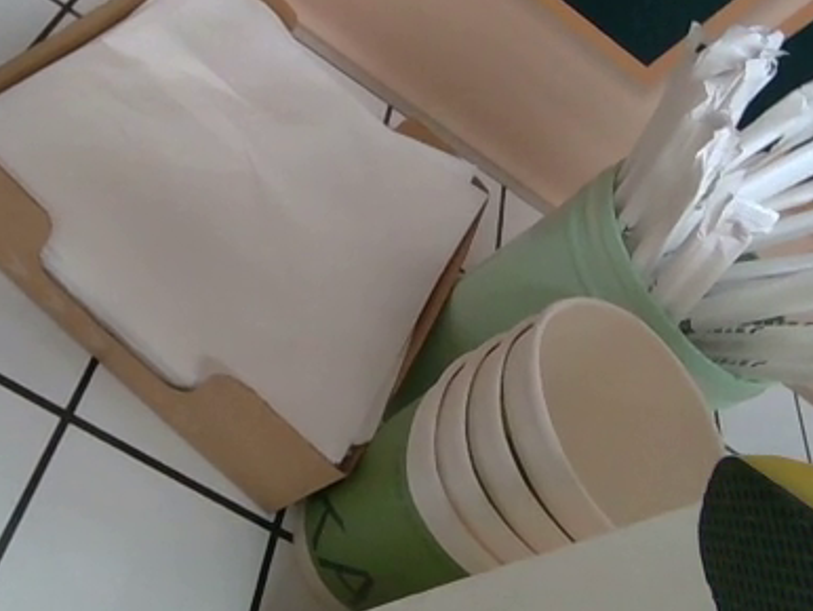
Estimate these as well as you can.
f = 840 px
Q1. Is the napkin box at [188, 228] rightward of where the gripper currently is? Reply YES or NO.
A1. NO.

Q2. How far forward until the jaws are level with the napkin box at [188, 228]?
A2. About 0.243 m.

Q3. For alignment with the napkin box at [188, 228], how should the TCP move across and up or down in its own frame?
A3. 0.046 m left, then 0.101 m down.

